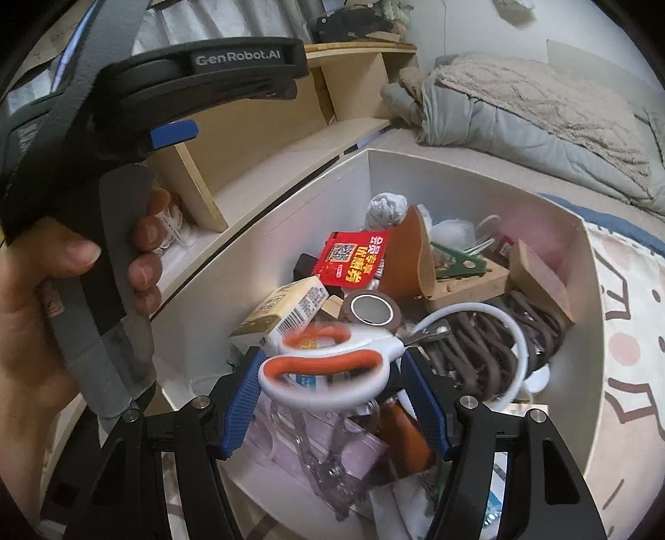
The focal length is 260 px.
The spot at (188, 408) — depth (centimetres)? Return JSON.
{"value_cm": 6.9}
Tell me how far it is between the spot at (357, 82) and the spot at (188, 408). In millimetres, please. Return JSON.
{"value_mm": 942}
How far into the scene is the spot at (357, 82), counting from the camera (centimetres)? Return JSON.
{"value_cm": 65.8}
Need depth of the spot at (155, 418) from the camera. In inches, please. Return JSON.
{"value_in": 2.6}
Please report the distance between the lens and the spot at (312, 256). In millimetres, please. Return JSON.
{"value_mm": 244}
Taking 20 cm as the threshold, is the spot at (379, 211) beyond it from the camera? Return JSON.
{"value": true}
